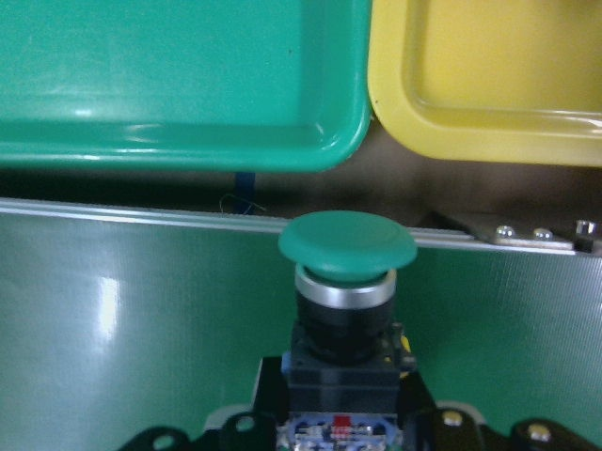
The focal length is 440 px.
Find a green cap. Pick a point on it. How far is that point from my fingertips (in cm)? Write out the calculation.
Where the fingertips would meet: pixel (335, 382), depth: about 16.0 cm
Green cap: pixel (345, 246), depth: about 12.2 cm
Forward = object depth - fingertip depth = 12.2 - 16.0 = -3.8 cm
Right of the fingertips: about 0.0 cm
Down from the fingertips: about -5.2 cm
Total distance = sqrt(forward^2 + right^2 + down^2) = sqrt((-3.8)^2 + 0.0^2 + (-5.2)^2) = 6.4 cm
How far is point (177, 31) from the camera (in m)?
0.210
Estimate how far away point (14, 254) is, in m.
0.163
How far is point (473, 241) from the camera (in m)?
0.166
